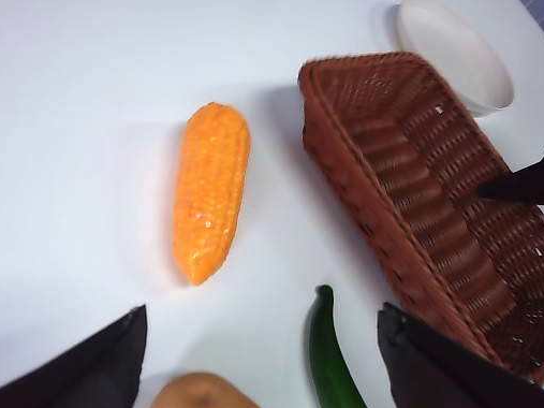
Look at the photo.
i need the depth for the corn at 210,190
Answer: 30.5 centimeters
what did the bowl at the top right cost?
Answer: can't tell from the photo
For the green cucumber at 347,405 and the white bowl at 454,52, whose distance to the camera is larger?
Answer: The white bowl
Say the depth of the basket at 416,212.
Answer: 43.9 centimeters
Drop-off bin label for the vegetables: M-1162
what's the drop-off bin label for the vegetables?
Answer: M-1162
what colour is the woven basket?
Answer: reddish brown
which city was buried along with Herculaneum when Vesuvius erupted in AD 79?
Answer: Pompeii was buried in the same eruption.
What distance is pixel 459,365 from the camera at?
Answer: 9.5 centimeters
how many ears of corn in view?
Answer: one
